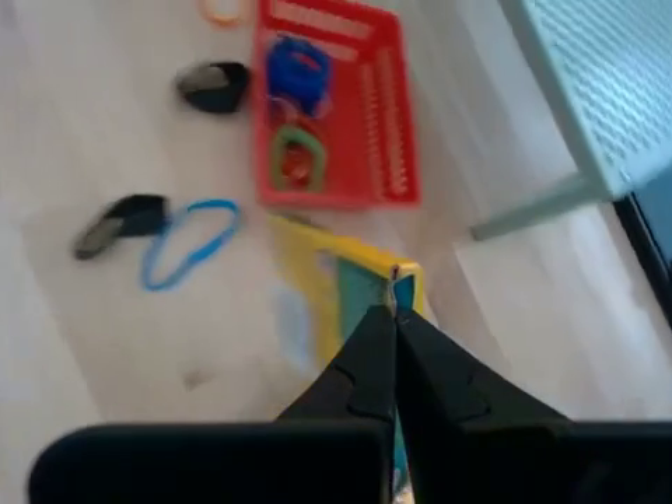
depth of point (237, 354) Maybe 0.294 meters.
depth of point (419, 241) Maybe 0.375 meters.
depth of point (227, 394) Maybe 0.287 meters.
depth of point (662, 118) Maybe 0.319 meters.
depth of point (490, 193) Maybe 0.421 meters.
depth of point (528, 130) Maybe 0.463 meters.
